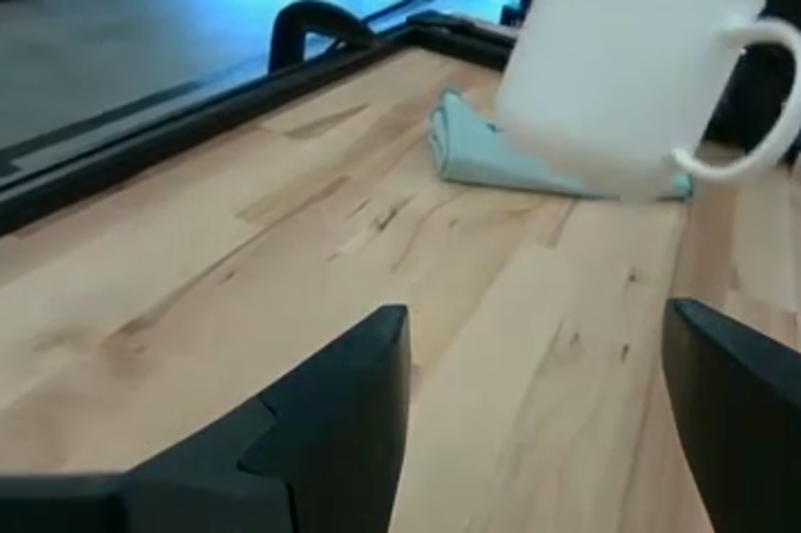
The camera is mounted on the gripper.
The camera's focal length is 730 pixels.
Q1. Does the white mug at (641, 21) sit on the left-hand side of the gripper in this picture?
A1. No

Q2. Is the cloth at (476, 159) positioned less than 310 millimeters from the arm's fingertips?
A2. No

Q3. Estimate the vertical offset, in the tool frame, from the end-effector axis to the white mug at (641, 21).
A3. In the end effector's frame, the vertical correction needed to align with the white mug at (641, 21) is 30 millimeters up.

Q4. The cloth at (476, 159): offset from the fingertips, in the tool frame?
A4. The hand-frame displacement from the fingertips to the cloth at (476, 159) is 5 millimeters left, 89 millimeters down and 404 millimeters forward.

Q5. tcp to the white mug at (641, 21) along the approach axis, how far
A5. In the pointing direction, the distance still to close between the jaws and the white mug at (641, 21) is 166 millimeters.

